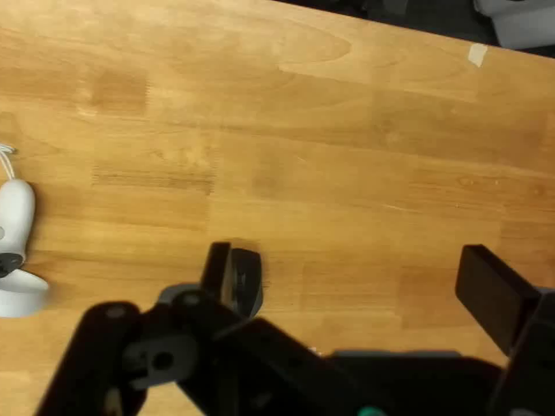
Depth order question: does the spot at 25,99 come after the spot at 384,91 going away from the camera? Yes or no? No.
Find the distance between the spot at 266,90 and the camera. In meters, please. 0.49 m.
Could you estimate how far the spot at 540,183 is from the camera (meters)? 0.62 m.
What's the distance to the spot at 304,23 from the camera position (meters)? 0.49 m.
